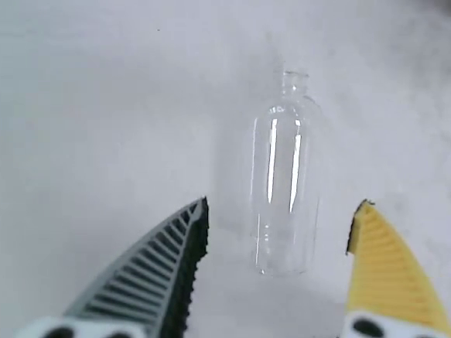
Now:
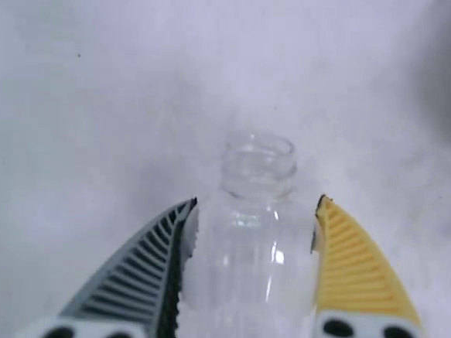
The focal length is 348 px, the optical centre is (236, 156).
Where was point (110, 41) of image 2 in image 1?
[170, 16]
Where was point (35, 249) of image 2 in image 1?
[164, 169]
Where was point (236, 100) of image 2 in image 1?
[266, 28]
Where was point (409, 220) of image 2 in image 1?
[415, 76]
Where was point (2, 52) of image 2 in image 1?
[104, 46]
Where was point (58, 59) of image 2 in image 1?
[141, 39]
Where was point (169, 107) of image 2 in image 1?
[221, 48]
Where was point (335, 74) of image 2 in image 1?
out of view
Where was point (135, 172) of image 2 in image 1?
[212, 100]
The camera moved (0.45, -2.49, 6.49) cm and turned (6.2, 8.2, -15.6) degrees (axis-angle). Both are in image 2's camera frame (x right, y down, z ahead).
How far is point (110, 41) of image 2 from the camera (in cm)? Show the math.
In image 1: (170, 16)
Lens distortion: small
With the camera's turn undone = (170, 16) rotated by (-6.2, -8.2, 15.6) degrees = (156, 35)
Disparity in x = 156 - 110 = 46 px
Pixels from centre = 156 - 236 = -80 px
Depth = (focal length * move right - pixels from centre * move ahead) / disparity = (348 * 0.45 - (-80) * 6.49) / 46 = (156.6 - (-519.2)) / 46 = 675.8 / 46 = 14.7 cm
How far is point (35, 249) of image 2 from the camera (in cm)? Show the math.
In image 1: (164, 169)
Lens distortion: small
With the camera's turn undone = (164, 169) rotated by (-6.2, -8.2, 15.6) degrees = (104, 180)
Disparity in x = 104 - 35 = 69 px
Pixels from centre = 104 - 236 = -132 px
Depth = (focal length * move right - pixels from centre * move ahead) / disparity = (348 * 0.45 - (-132) * 6.49) / 69 = (156.6 - (-856.68)) / 69 = 1013.28 / 69 = 14.7 cm
